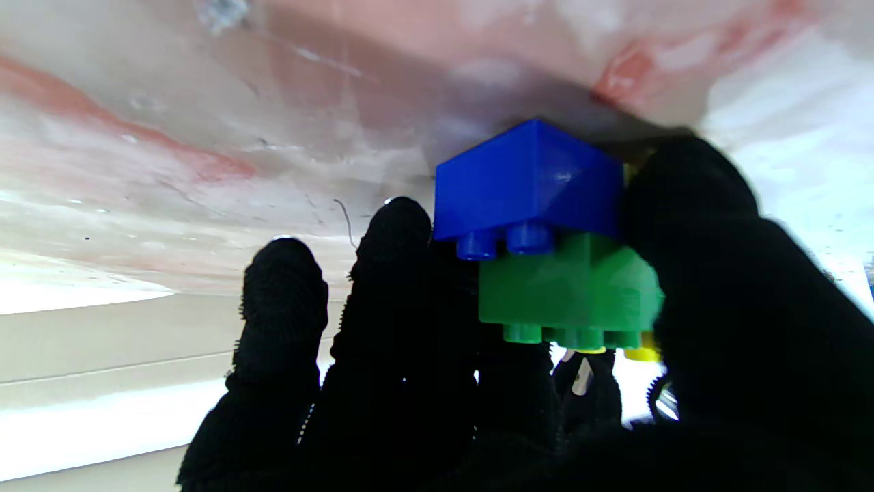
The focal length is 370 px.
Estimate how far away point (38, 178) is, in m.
0.106
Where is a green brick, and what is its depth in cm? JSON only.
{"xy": [581, 291], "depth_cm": 7.6}
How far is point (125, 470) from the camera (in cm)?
32.9
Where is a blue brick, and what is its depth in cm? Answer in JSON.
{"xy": [529, 186], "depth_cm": 7.0}
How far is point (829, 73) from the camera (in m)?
0.062
